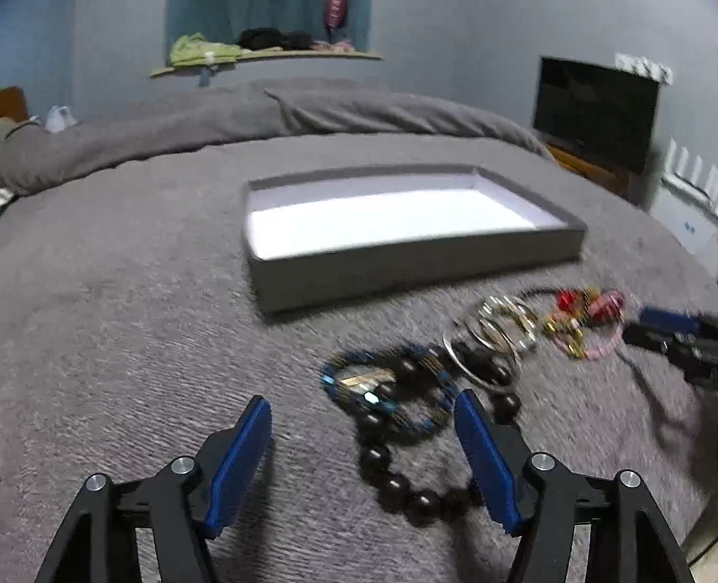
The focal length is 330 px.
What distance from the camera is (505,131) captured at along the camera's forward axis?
81.0 centimetres

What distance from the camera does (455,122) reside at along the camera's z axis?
0.78 m

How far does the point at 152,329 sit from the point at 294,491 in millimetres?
140

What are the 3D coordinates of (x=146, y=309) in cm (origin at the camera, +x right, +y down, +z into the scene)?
(-15.3, 1.0, 19.9)

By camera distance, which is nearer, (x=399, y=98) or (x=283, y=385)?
(x=283, y=385)

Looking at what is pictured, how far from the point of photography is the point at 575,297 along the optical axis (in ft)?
0.69

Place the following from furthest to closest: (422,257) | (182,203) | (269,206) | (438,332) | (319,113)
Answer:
(319,113) → (182,203) → (269,206) → (422,257) → (438,332)

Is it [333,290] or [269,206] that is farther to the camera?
[269,206]

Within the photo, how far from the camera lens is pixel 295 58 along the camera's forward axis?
5.994ft

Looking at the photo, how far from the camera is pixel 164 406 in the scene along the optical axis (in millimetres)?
133

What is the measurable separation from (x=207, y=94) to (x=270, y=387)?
126.8 centimetres

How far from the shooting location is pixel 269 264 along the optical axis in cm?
17.2

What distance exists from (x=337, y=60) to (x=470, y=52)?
1.04m

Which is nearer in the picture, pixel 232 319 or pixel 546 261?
pixel 232 319

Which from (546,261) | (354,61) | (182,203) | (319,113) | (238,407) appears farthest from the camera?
(354,61)

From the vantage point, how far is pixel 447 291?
0.21 m

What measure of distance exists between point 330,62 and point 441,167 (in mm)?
2157

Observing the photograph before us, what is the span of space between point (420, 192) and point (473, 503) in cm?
33.9

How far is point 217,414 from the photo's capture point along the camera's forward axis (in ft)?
0.44

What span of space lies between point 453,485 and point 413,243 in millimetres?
135

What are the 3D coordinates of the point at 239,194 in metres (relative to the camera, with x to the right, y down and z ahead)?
(-0.152, -0.126, 0.387)

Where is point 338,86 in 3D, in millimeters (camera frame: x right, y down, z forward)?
(-83, -819, 1116)

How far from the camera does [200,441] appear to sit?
0.398ft
